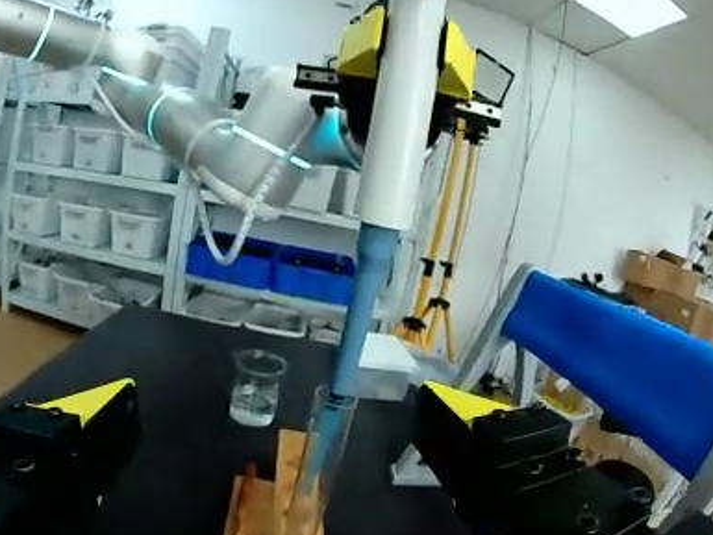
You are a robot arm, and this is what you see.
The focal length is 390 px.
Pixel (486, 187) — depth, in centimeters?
about 250.6 cm
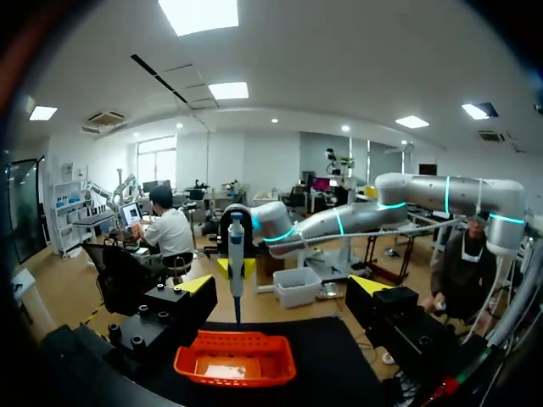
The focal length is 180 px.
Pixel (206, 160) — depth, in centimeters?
about 463.3 cm
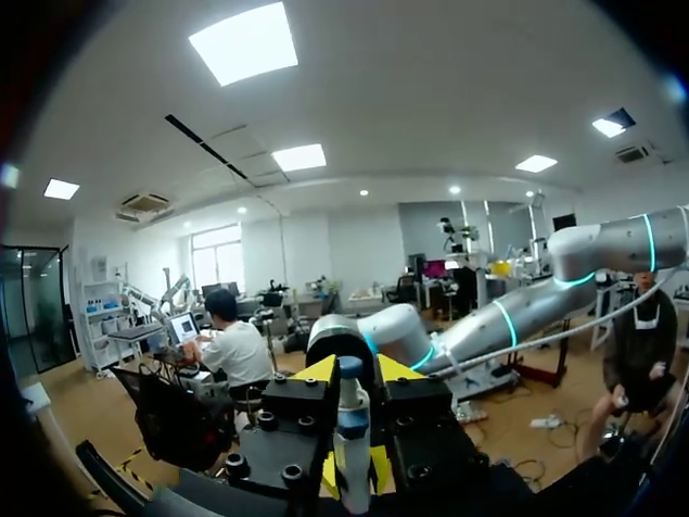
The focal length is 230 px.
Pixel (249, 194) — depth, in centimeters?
about 334.4 cm
